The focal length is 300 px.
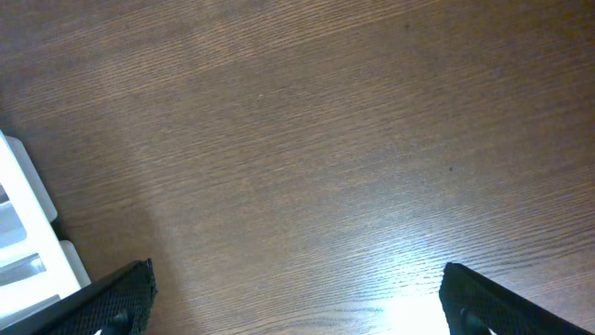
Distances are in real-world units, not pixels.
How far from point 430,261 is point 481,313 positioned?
0.25 m

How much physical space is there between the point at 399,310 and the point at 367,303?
0.03m

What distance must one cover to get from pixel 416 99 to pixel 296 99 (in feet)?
0.38

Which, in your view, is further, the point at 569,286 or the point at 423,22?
the point at 569,286

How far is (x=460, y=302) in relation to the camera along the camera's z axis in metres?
0.08

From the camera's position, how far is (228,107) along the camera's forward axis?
0.28 metres

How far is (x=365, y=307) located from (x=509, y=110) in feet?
0.79

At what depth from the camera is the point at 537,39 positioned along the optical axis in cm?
28.3

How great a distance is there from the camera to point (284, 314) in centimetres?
30.3

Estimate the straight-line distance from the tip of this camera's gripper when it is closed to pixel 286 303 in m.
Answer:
0.23

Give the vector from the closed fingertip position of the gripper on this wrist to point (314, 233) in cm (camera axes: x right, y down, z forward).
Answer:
(2.0, 3.0, 20.0)

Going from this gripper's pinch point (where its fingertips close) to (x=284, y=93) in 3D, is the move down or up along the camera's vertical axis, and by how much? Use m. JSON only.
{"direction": "up", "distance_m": 0.102}

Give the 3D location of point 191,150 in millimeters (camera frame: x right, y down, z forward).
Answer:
(-97, -15, 283)

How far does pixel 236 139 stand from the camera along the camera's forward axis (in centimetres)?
28.3

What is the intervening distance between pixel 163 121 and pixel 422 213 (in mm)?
264

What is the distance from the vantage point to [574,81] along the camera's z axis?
0.946 ft

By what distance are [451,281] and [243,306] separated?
0.841 ft

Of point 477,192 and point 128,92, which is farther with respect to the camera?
point 477,192

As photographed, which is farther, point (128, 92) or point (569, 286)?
point (569, 286)

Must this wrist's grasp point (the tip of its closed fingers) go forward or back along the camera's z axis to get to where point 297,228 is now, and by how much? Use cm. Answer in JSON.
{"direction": "forward", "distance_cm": 19.9}

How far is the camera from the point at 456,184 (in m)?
0.29

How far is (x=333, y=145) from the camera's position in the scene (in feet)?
0.94

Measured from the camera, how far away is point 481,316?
0.07 metres

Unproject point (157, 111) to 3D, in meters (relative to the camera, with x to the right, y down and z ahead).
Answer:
(-0.127, -0.051, 0.278)

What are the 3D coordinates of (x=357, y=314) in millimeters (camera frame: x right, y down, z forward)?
(64, 150, 305)
